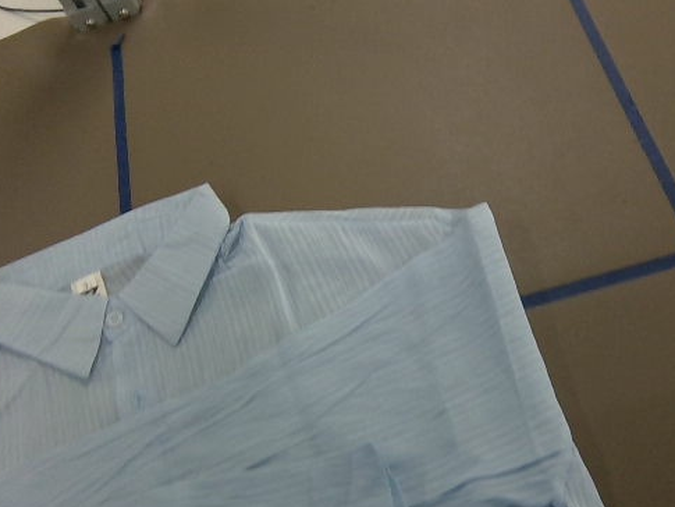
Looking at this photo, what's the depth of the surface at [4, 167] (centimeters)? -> The surface at [4, 167] sits about 58.0 centimeters away.
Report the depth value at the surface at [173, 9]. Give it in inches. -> The camera is 24.7 inches from the surface at [173, 9].
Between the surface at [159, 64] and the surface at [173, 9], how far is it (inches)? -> Somewhere around 2.7 inches.
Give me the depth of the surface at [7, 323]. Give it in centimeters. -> It's about 50.2 centimeters away.
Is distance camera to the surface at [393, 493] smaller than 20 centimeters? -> no
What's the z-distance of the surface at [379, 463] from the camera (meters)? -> That's 0.396 meters.
